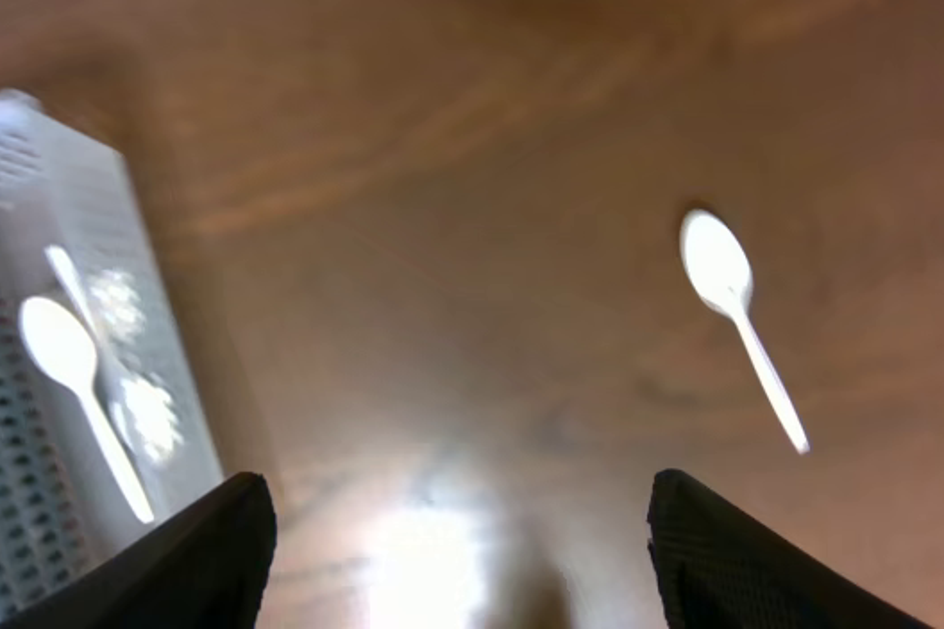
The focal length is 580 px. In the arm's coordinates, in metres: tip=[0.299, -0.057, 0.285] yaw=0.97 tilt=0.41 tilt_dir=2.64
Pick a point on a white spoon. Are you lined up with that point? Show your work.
White spoon: pixel (716, 263)
Spot straight below the gripper: (471, 347)
Error right in the image ≈ 0.159 m
Error up in the image ≈ 0.058 m
Image right, in the arm's axes = (cos(yaw), sin(yaw)) = (cos(0.97), sin(0.97)) = (0.565, 0.825)
Image up, in the arm's axes = (-sin(yaw), cos(yaw)) = (-0.825, 0.565)
Move = error right × image right + error up × image up = 0.159 × (0.565, 0.825) + 0.058 × (-0.825, 0.565) = (0.042, 0.164) m
Target = tip + move = (0.299, -0.057) + (0.042, 0.164) = (0.341, 0.107) m
Length of the move = √(0.042² + 0.164²) = 0.169 m
Lined up (within 0.02 m)? 0.169 ≥ 0.02, so no
